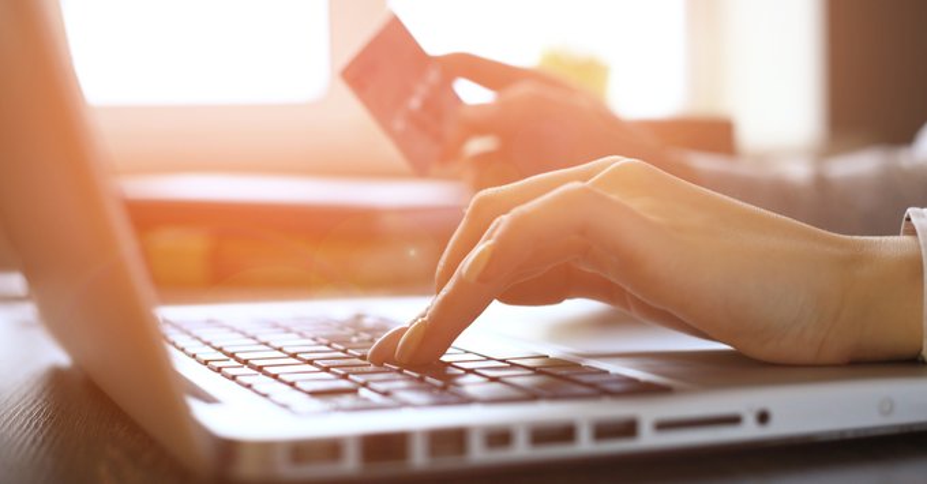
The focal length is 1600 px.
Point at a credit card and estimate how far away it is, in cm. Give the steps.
Pixel: (405, 93)
Edge pixels: (375, 34), (438, 161)
Size in pixels = sqrt((438 - 375)^2 + (161 - 34)^2) = 142 px
Real size ≈ 8.1 cm
Depth = focal length * real size / size in pixels = 1600 * 8.1 / 142 = 91.3 cm
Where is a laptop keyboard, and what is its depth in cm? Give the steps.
Pixel: (363, 385)
Edge pixels: (171, 344), (670, 389)
Size in pixels = sqrt((670 - 171)^2 + (389 - 344)^2) = 501 px
Real size ≈ 17.2 cm
Depth = focal length * real size / size in pixels = 1600 * 17.2 / 501 = 54.9 cm
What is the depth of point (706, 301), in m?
0.548
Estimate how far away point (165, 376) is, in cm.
46.2
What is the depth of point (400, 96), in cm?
92.1
